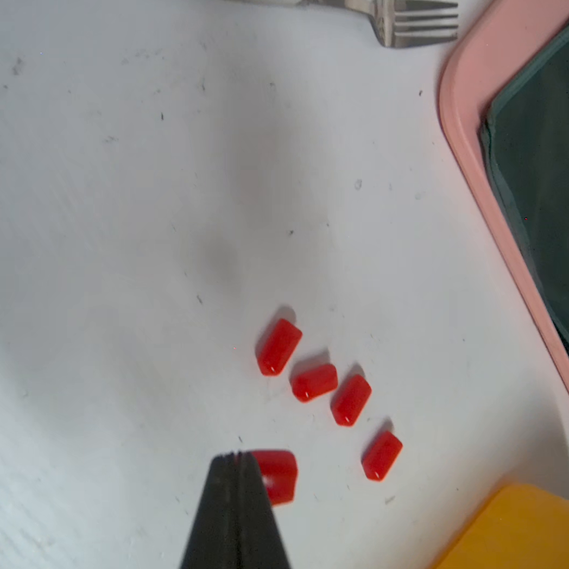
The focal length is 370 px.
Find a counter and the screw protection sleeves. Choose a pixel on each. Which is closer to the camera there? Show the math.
Counter: pixel (2, 227), depth ≈ 12.0 cm
Screw protection sleeves: pixel (351, 400), depth ≈ 18.2 cm
Compare the depths: 12.0 < 18.2
Closer to the camera: counter
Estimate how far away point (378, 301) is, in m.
0.196
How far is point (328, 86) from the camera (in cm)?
17.3
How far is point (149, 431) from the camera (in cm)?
14.5
